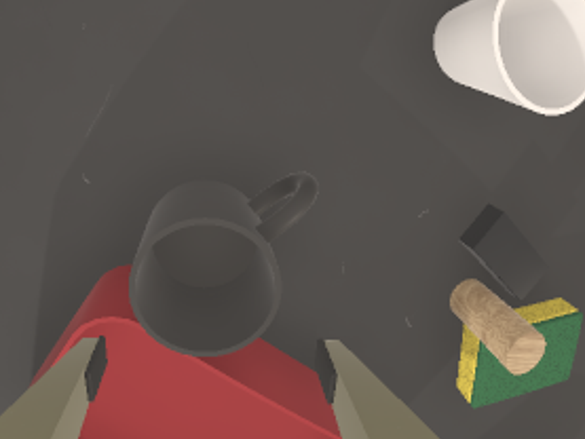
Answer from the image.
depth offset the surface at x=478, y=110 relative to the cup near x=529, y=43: 40 millimeters
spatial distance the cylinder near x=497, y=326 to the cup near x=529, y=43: 170 millimeters
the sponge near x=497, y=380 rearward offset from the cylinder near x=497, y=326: 50 millimeters
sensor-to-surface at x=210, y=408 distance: 326 millimeters
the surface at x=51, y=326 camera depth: 292 millimeters
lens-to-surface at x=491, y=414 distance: 381 millimeters
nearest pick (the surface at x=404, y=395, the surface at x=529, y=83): the surface at x=529, y=83
